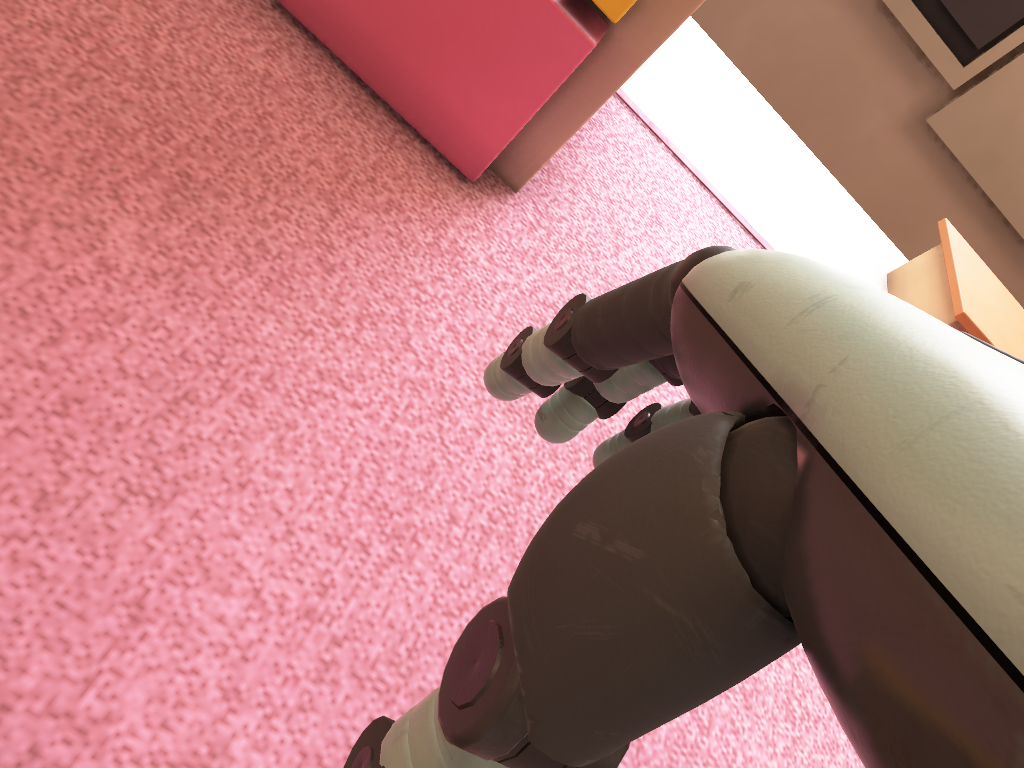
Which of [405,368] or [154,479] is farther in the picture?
[405,368]

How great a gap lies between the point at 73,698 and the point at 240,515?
8.7cm

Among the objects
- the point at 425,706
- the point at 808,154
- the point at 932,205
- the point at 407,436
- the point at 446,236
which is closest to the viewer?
the point at 425,706

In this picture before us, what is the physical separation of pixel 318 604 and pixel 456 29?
1.106 ft

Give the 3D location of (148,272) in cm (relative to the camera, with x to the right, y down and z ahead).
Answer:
(-16.8, -5.1, 32.6)

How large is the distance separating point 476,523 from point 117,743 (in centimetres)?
18.4

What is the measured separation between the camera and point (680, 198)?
69.6 centimetres

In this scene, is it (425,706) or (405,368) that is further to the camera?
(405,368)

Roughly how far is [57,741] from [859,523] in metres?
0.273

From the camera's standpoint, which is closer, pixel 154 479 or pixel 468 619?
pixel 154 479

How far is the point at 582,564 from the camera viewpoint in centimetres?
8.2

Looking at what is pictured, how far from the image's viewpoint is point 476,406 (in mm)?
413

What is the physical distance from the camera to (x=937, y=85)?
2125 millimetres

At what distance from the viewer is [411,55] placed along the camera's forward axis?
0.448 meters

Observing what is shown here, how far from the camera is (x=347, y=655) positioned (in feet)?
1.000

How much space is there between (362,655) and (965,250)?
0.959m

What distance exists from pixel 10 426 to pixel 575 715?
268mm

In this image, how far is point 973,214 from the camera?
2.331m

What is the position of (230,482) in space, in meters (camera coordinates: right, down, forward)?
(-0.122, 0.043, 0.307)

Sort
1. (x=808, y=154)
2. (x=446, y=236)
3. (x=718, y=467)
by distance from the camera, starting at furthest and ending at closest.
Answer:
(x=808, y=154)
(x=446, y=236)
(x=718, y=467)

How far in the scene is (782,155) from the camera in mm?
959

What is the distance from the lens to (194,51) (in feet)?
1.313

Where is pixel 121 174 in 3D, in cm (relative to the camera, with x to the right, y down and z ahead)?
(-18.7, -10.1, 33.9)
